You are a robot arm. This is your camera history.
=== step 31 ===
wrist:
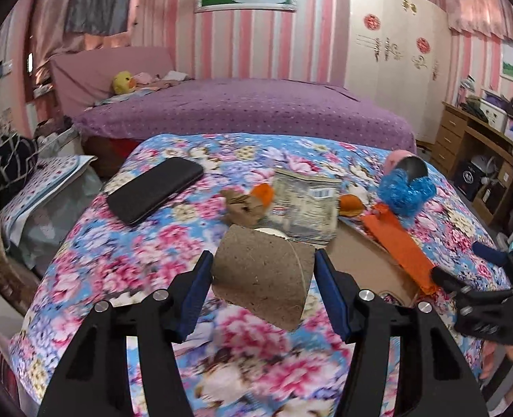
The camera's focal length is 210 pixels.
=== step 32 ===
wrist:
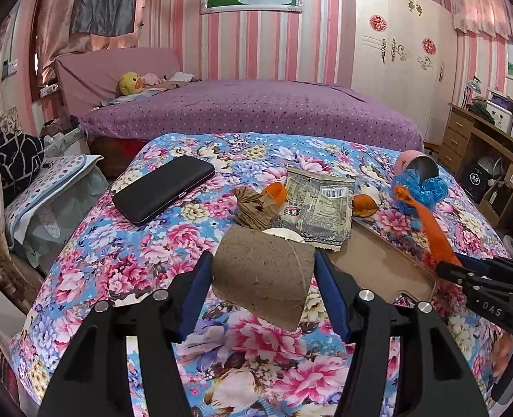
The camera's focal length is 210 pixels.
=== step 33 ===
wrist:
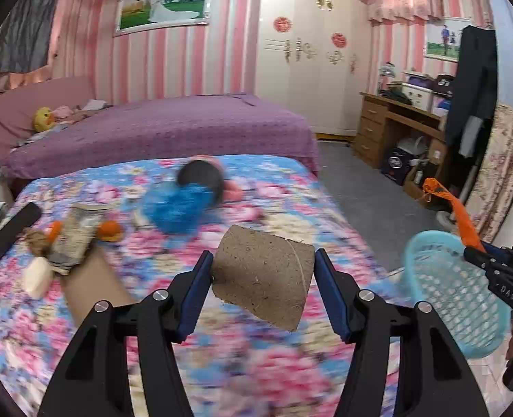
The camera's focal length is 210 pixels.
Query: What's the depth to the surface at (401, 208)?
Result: 130.2 centimeters
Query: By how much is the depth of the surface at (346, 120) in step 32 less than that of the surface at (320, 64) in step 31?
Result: 139.1 centimeters
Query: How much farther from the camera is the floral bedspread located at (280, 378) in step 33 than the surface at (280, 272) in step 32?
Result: 2.5 centimeters
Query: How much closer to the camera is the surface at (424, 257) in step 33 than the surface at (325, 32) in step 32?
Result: 165.0 centimeters
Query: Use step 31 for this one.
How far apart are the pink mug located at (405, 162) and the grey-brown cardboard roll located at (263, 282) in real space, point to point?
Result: 31.4 centimeters
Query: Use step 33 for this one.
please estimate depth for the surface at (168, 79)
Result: 224.4 centimeters
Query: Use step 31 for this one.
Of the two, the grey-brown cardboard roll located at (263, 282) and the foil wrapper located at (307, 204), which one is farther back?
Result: the foil wrapper
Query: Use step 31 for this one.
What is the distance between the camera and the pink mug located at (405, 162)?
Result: 27.6 centimeters
